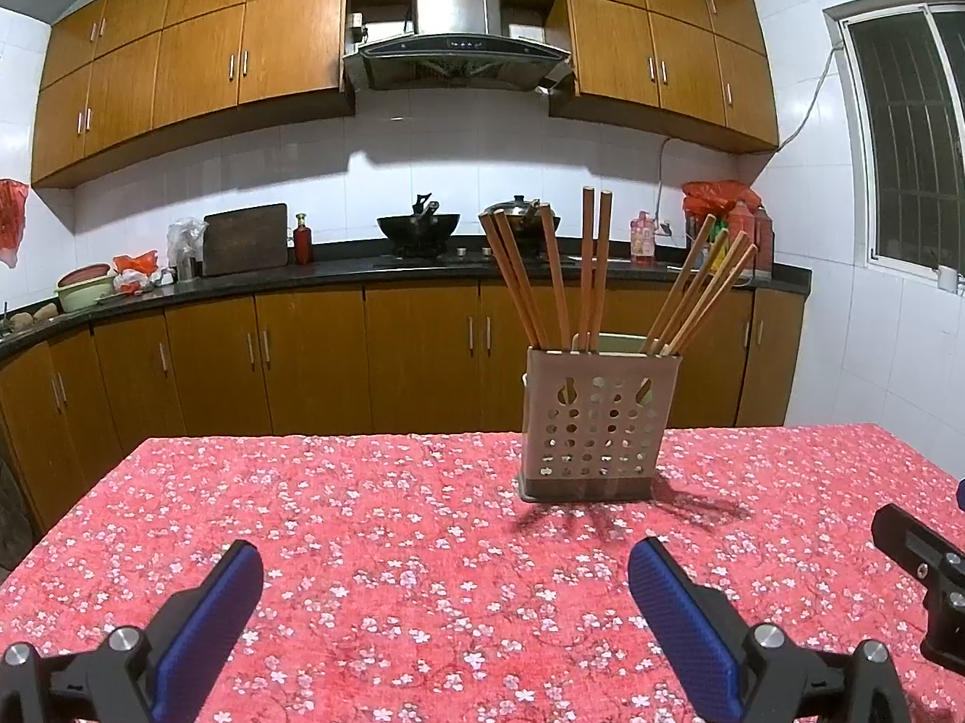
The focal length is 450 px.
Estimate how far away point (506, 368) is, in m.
1.500
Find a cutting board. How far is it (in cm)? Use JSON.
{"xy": [241, 241], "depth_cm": 169.2}
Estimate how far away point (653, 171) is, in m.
1.744
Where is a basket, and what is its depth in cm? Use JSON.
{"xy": [595, 411], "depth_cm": 35.7}
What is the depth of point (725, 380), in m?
1.583
